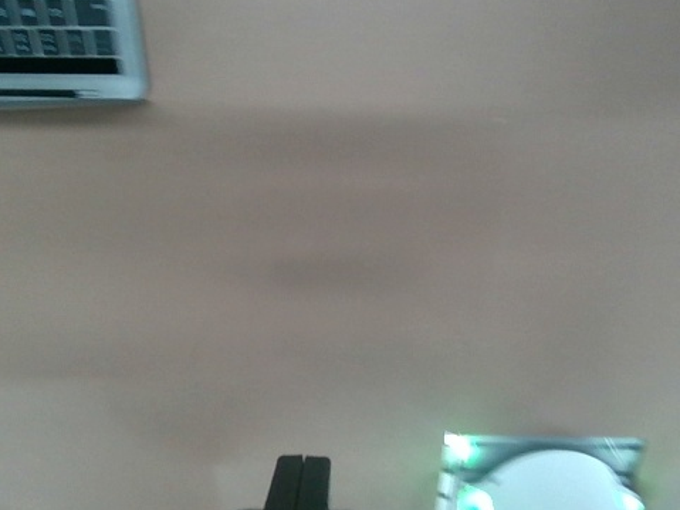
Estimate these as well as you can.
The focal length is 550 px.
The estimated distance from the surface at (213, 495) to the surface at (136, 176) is 35.3 centimetres.
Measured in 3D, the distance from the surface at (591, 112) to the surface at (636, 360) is 23.4 centimetres.
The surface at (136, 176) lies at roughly 42.8 centimetres from the camera.
